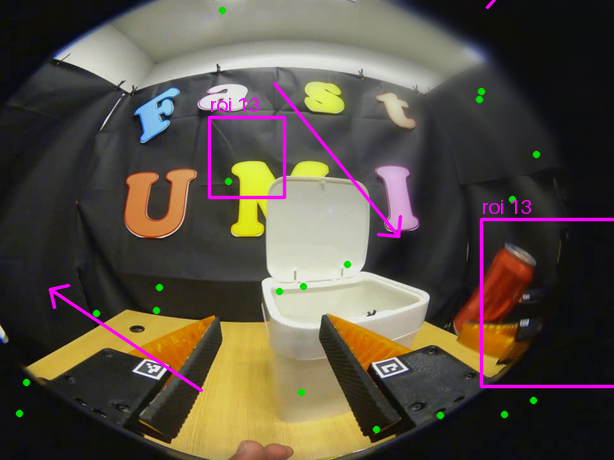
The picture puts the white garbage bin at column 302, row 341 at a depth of 152 millimeters.
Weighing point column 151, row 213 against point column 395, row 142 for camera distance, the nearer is point column 151, row 213.
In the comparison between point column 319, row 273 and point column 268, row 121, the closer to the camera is point column 319, row 273.
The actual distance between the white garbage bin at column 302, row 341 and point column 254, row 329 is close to 479 millimeters.
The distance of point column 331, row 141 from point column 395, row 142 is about 298 millimeters.
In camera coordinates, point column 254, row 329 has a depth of 540 millimeters.
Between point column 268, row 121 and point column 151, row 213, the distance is 582 millimeters.
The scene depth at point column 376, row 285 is 311 millimeters.
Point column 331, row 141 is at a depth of 729 millimeters.
